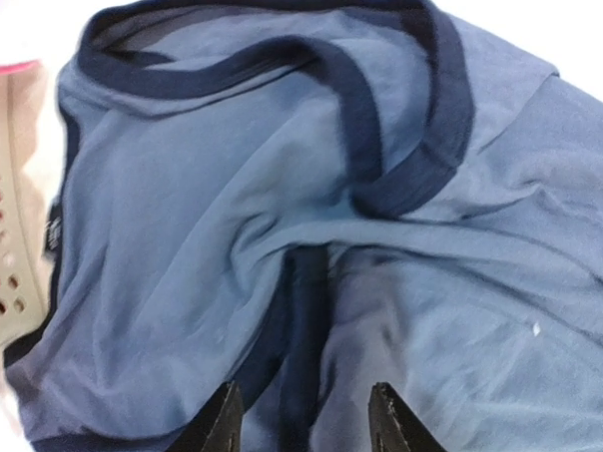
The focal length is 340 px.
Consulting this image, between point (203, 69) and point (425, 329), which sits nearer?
point (425, 329)

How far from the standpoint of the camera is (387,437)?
2.77 inches

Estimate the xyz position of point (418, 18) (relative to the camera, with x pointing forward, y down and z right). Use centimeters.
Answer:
(14.0, -10.3, 5.8)

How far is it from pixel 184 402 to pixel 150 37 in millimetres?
207

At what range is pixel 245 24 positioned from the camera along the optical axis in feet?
0.554

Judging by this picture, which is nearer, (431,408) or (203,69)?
(431,408)

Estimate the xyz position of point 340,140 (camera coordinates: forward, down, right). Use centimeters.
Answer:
(13.7, -3.5, 1.6)

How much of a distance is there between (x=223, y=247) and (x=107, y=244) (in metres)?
0.070

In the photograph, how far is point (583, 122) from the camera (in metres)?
0.129

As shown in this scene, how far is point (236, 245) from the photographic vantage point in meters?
0.148

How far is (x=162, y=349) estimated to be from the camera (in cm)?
15.2

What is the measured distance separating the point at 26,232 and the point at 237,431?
20.0cm

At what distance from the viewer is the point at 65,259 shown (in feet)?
0.527

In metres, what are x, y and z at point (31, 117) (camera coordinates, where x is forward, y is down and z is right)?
(0.190, -0.081, -0.202)

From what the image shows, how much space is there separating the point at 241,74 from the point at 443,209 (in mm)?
113

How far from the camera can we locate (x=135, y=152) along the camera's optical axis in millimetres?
171

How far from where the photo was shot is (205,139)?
0.165 meters

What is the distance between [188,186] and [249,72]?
6.4cm

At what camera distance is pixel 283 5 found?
16.3 cm

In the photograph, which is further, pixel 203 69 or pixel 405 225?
pixel 203 69

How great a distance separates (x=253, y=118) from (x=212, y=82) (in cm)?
2.8
